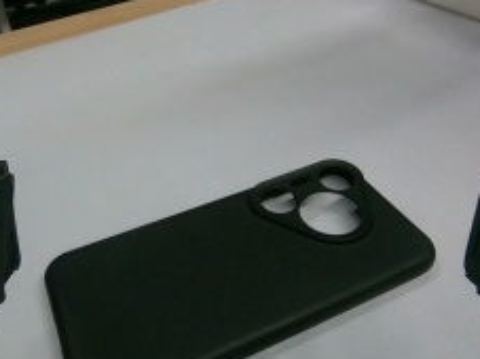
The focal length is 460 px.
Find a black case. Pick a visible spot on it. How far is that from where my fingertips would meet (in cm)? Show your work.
Where the fingertips would meet: at (238, 195), depth: about 11.4 cm
Black case: at (227, 281), depth: about 19.3 cm
Ahead = object depth - fingertip depth = 19.3 - 11.4 = 7.9 cm
Right of the fingertips: about 0.2 cm
Down from the fingertips: about 4.2 cm
Total distance = sqrt(ahead^2 + right^2 + down^2) = sqrt(7.9^2 + 0.2^2 + 4.2^2) = 8.9 cm
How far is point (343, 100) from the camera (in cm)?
31.4
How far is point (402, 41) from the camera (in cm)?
37.8
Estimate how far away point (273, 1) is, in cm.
45.6
